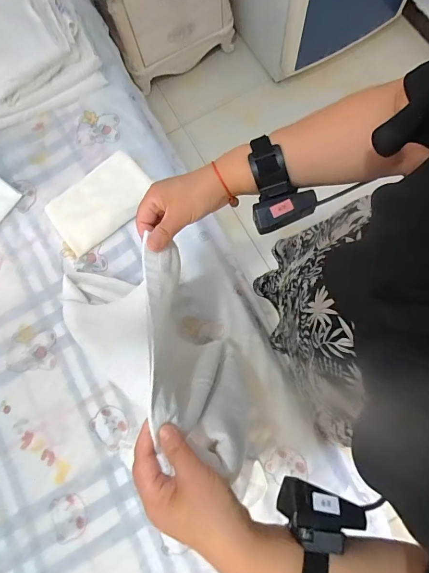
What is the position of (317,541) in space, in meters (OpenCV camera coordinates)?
(0.083, 0.202, 0.299)

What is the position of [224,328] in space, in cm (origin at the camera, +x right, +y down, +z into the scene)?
(2.1, 9.0, 78.9)

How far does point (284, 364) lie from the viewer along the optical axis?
31.65 inches

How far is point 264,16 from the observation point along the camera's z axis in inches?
52.44

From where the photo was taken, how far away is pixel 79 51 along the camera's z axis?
825 mm

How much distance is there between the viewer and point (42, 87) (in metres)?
0.888

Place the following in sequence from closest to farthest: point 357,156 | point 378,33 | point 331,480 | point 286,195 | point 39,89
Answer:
point 357,156 < point 286,195 < point 331,480 < point 39,89 < point 378,33

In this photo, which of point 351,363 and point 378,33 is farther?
point 378,33

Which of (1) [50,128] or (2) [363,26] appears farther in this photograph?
(2) [363,26]

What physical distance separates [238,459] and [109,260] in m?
0.572

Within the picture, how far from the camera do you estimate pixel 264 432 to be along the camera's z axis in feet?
2.486

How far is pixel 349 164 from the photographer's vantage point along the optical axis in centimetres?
35.0

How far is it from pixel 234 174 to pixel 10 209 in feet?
2.323

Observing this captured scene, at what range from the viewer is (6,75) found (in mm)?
813

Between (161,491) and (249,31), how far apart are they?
1696 mm

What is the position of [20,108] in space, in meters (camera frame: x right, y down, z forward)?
(-0.503, -0.463, 0.884)

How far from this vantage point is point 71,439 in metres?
0.786

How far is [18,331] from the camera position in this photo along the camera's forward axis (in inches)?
32.24

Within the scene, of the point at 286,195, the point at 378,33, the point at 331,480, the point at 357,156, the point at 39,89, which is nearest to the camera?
the point at 357,156

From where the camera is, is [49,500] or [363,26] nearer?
[49,500]

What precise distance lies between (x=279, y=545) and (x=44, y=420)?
25.69 inches

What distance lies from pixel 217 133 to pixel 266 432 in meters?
1.245

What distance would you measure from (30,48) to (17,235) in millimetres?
443
